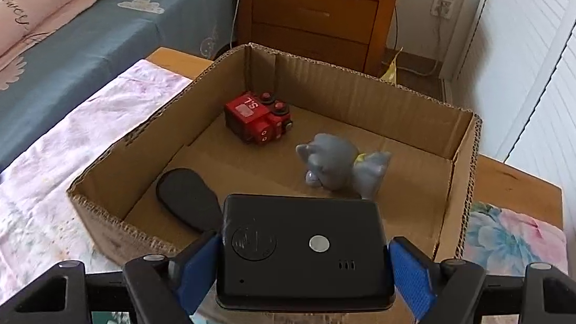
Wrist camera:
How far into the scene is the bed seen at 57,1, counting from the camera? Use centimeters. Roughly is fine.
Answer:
71 cm
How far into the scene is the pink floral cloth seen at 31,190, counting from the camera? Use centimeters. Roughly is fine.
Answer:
32 cm
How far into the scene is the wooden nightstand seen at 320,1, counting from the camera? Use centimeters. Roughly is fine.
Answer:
108 cm
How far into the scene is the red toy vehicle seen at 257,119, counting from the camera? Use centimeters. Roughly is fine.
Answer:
36 cm
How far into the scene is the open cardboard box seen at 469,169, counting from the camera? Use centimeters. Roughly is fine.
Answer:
29 cm
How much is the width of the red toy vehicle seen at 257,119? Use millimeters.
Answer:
64 mm
